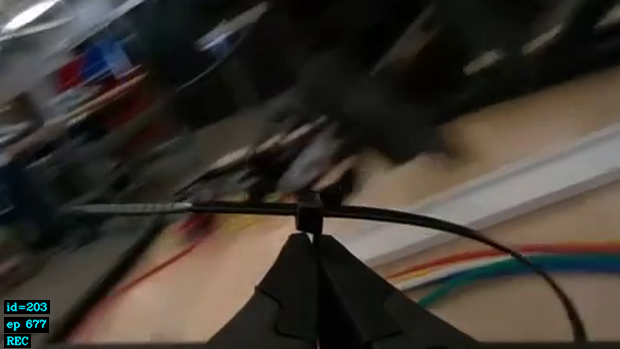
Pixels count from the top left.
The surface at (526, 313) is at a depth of 222 mm.
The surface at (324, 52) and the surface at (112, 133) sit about 3882 mm from each other.
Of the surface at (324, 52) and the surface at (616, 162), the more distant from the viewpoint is the surface at (616, 162).
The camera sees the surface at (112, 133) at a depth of 3644 mm.
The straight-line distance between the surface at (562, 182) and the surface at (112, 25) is 5006 mm.
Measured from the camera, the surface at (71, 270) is 3073 mm away.
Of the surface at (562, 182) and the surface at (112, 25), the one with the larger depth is the surface at (112, 25).
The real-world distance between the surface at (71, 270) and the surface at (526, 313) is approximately 3483 mm.
